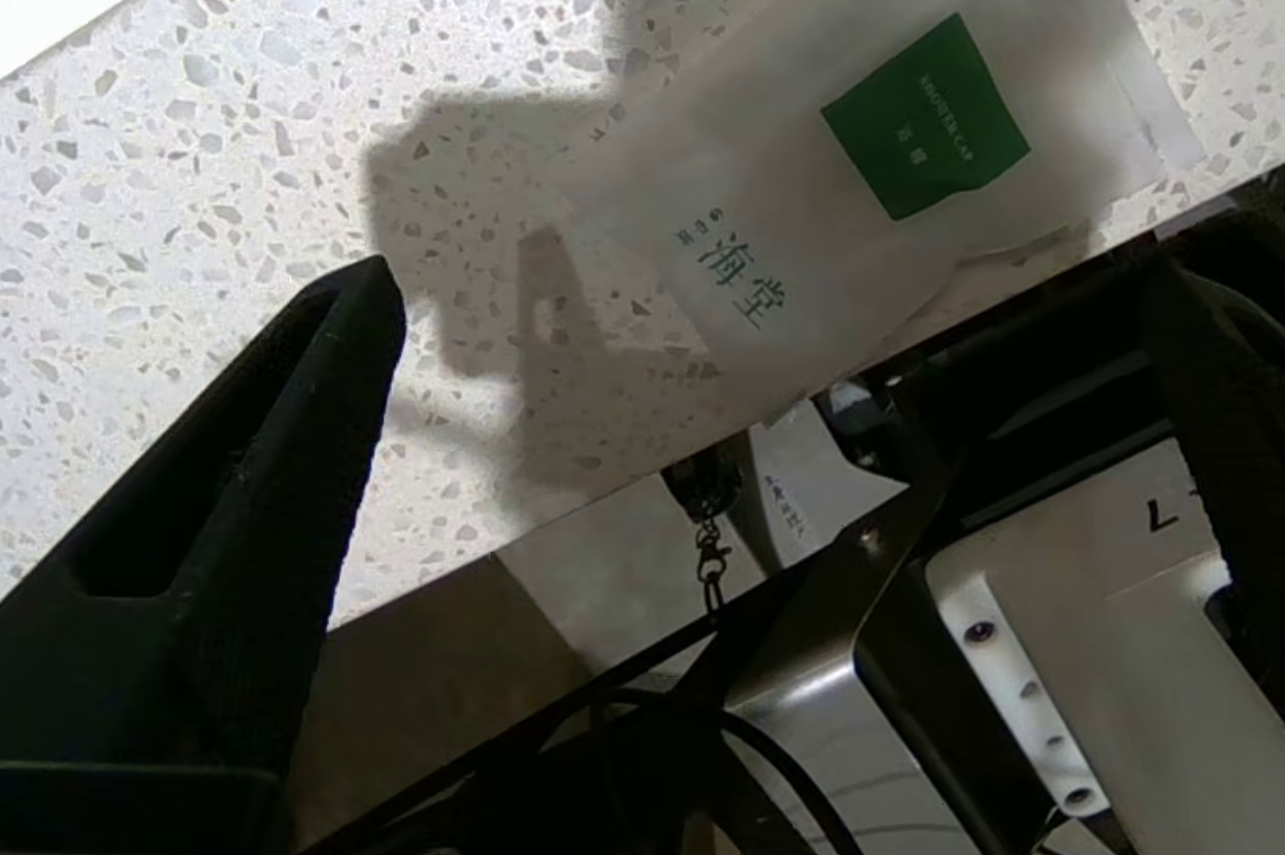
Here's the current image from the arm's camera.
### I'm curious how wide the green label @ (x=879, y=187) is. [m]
0.029 meters

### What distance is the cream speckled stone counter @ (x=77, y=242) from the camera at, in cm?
19.9 centimeters

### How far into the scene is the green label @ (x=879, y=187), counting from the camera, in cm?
19.4 centimeters

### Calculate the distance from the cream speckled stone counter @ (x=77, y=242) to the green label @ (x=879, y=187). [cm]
15.7 centimeters

